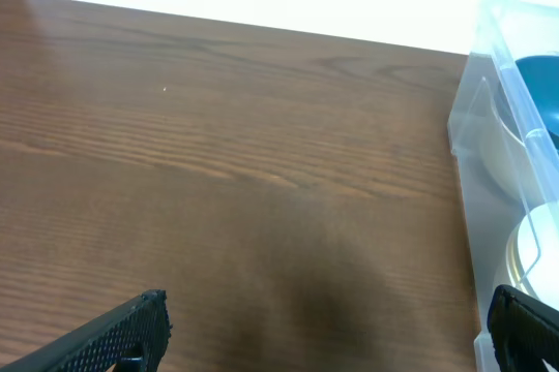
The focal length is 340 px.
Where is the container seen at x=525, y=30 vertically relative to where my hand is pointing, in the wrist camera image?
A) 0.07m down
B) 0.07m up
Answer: B
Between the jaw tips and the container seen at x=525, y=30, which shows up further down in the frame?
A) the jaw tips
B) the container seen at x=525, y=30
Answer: A
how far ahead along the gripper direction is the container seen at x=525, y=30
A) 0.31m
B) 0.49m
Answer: A
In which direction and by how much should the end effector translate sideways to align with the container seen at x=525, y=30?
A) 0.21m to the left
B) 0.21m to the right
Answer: B
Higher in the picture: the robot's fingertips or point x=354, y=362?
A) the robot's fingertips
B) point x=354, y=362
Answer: A
